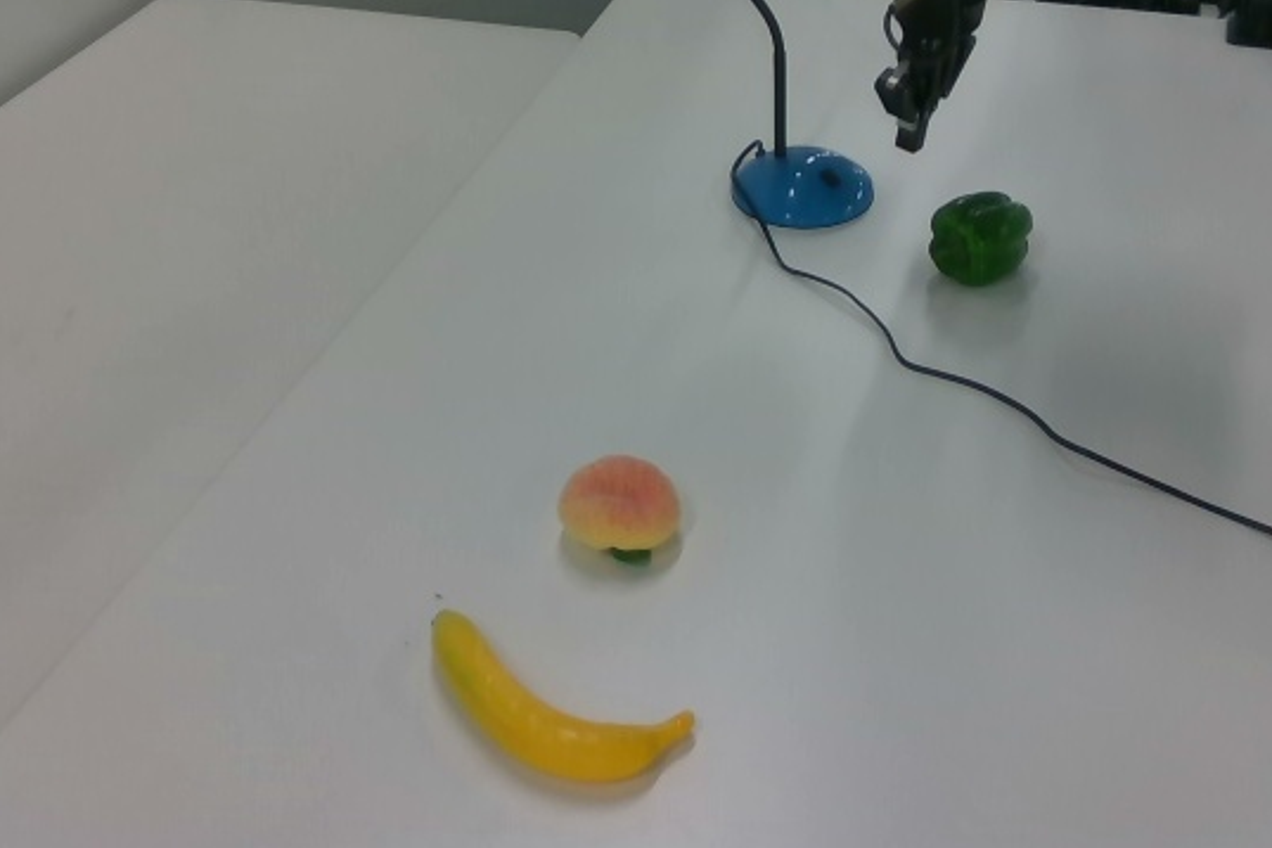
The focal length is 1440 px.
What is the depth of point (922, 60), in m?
1.200
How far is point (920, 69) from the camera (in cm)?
120.6
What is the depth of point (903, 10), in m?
1.183
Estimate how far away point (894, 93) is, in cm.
119.9
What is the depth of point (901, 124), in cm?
126.9
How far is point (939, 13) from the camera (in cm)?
116.4
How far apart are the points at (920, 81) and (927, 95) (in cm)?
1.7
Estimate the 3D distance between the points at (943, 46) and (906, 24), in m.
0.052
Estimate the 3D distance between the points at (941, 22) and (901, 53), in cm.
4.5
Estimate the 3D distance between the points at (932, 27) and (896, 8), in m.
0.037
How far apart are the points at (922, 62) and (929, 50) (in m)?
0.012
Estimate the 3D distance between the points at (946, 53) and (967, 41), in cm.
4.4
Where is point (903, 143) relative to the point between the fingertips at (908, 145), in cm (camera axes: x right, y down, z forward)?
-0.7, 0.0, -1.6
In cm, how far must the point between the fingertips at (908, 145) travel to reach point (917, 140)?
1.9
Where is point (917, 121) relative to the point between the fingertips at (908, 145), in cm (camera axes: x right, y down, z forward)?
0.3, -1.6, -2.9
